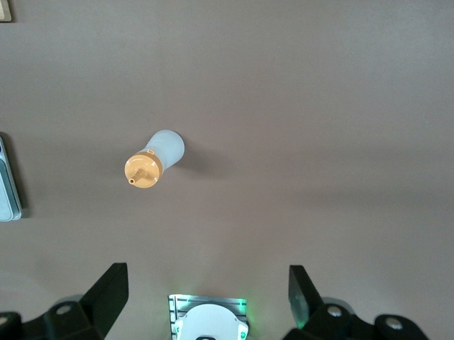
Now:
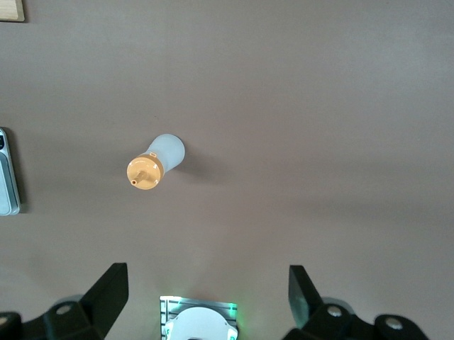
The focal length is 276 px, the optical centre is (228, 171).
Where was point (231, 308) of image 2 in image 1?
[240, 303]
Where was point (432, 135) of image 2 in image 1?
[441, 117]
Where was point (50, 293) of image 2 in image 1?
[58, 296]
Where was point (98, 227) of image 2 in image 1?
[102, 228]
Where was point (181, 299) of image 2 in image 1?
[190, 297]
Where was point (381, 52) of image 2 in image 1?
[383, 31]
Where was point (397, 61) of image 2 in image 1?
[401, 40]
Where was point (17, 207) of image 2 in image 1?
[19, 213]
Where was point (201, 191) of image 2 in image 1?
[204, 187]
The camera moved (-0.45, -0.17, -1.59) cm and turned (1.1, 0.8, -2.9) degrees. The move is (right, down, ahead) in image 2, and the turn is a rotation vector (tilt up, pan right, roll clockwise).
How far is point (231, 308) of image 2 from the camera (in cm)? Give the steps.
In image 1: (240, 303)
Lens distortion: small
Corrected for the turn = (240, 303) rotated by (-1.1, -0.8, 2.9) degrees = (229, 310)
Disparity in x = 229 − 231 = -2 px, too small to triangulate
Depth by eye ≈ 68.8 cm
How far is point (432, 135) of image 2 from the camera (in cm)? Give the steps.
In image 1: (441, 117)
Lens distortion: small
Corrected for the turn = (441, 117) rotated by (-1.1, -0.8, 2.9) degrees = (437, 134)
Disparity in x = 437 − 432 = 5 px, too small to triangulate
Depth by eye ≈ 52.5 cm
